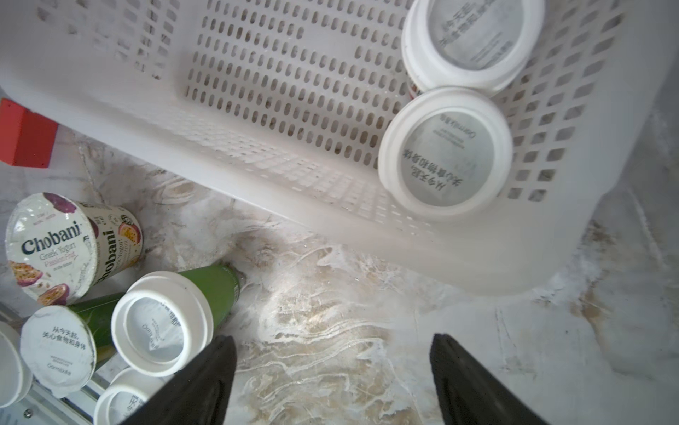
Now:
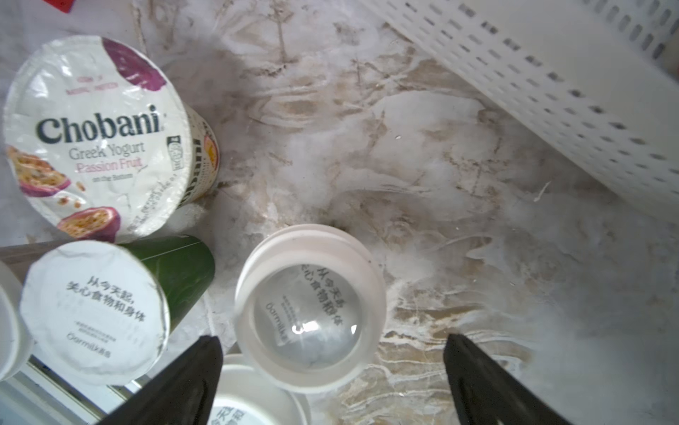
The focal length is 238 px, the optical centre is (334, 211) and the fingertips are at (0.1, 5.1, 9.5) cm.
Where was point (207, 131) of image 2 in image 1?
[125, 221]
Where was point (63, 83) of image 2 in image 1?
[31, 220]
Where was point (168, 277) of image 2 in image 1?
[98, 320]
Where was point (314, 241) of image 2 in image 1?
[149, 282]
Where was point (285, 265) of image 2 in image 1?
[133, 301]
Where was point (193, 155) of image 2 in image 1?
[102, 243]
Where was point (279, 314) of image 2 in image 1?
[151, 330]
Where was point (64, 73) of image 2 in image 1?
[30, 215]
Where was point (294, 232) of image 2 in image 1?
[144, 278]
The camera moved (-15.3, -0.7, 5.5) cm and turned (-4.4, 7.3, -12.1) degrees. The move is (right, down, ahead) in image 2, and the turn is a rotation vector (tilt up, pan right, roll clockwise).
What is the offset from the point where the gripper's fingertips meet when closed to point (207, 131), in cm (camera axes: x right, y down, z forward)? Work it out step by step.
In image 1: (125, 221)
Lens distortion: small
Corrected for the turn = (125, 221) rotated by (4.4, -7.3, 12.1) degrees = (68, 149)
Shift in x = 68 − 207 = -139 px
Pixels from centre = 68 − 334 = -266 px
Depth = (focal length × move right − pixels from centre × move ahead) ÷ shift = (238 × (-15.3) − (-266) × 5.5) ÷ (-139) = (-3641.4 − (-1463)) ÷ (-139) = -2178.4 ÷ (-139) = 15.7 cm
Right of the camera ≈ -8.4 cm
Down from the camera ≈ -4.9 cm
From the fingertips = (right, down, depth) − fingertips = (-8.4, -4.9, 15.7) − (0.1, 5.1, 9.5) = (-8.5, -10.0, 6.2) cm
Between the fingers? no
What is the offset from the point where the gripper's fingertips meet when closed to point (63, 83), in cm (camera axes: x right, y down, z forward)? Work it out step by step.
In image 1: (31, 220)
Lens distortion: small
Corrected for the turn = (31, 220) rotated by (4.4, -7.3, 12.1) degrees = (-61, 120)
Shift in x = -61 − 63 = -124 px
Pixels from centre = -61 − 334 = -395 px
Depth = (focal length × move right − pixels from centre × move ahead) ÷ shift = (238 × (-15.3) − (-395) × 5.5) ÷ (-124) = (-3641.4 − (-2172.5)) ÷ (-124) = -1468.9 ÷ (-124) = 11.8 cm
Right of the camera ≈ -13.5 cm
Down from the camera ≈ -5.9 cm
From the fingertips = (right, down, depth) − fingertips = (-13.5, -5.9, 11.8) − (0.1, 5.1, 9.5) = (-13.6, -11.0, 2.3) cm
Between the fingers? no
